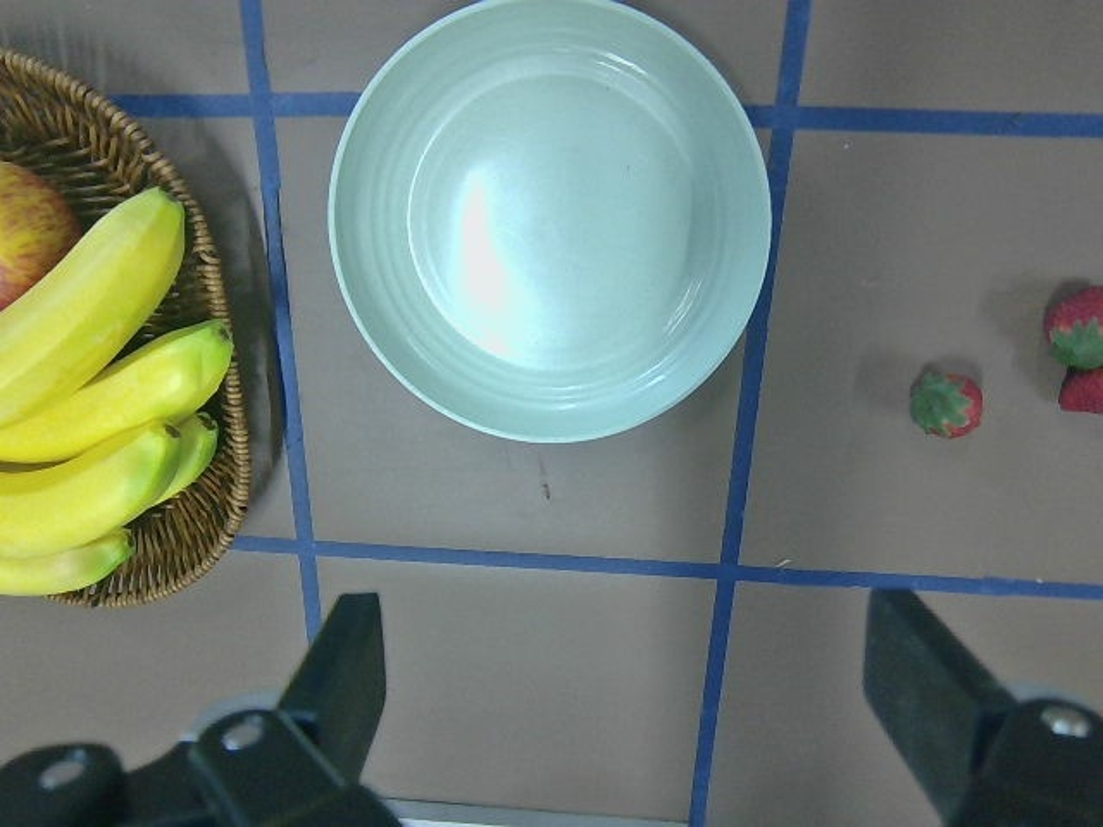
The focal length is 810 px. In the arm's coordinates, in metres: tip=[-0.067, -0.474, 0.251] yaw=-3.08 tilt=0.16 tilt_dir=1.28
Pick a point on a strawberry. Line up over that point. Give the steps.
Strawberry: pixel (948, 404)
Spot straight below the gripper: (627, 314)
Gap right in the image ~ 0.149 m
Gap up in the image ~ -0.038 m
Image right, in the arm's axes = (cos(yaw), sin(yaw)) = (cos(-3.08), sin(-3.08)) = (-0.998, -0.062)
Image up, in the arm's axes = (-sin(yaw), cos(yaw)) = (0.062, -0.998)
Move = gap right * image right + gap up * image up = 0.149 * (-0.998, -0.062) + (-0.038) * (0.062, -0.998) = (-0.151, 0.029) m
Target = tip + move = (-0.067, -0.474) + (-0.151, 0.029) = (-0.218, -0.445) m
Length of the move = sqrt((-0.151)**2 + 0.029**2) = 0.154 m
Lined up before the move (within 0.02 m)? 0.154 >= 0.02, so no
